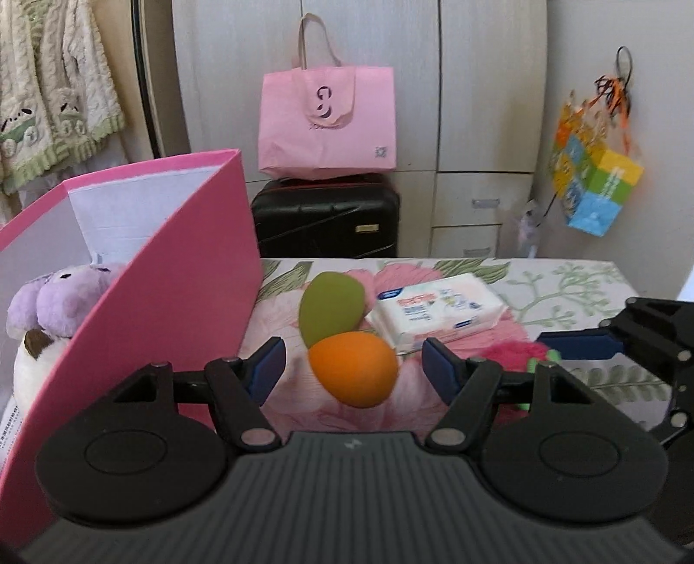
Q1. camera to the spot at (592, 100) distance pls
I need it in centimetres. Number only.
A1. 49.3

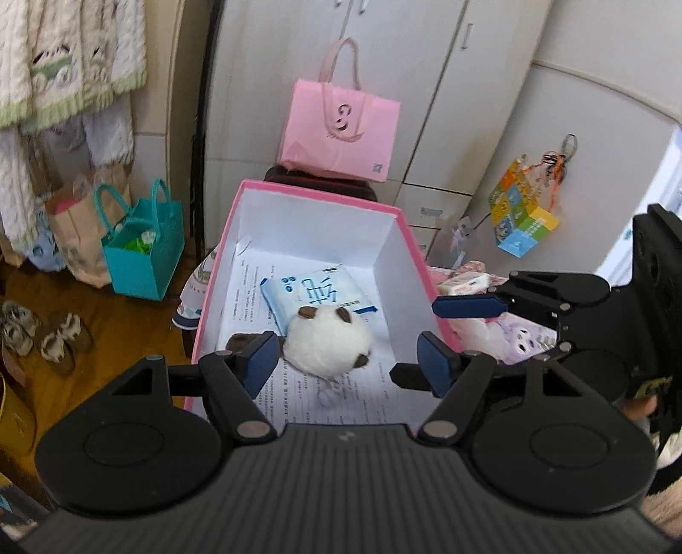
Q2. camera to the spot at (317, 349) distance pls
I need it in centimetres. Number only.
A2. 28.0

